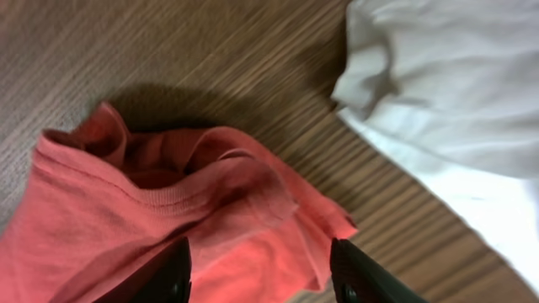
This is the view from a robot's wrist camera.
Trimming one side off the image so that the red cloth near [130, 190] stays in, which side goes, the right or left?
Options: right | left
right
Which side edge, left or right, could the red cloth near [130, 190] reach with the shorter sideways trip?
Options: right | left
left
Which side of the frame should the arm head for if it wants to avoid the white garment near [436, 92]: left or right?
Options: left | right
left
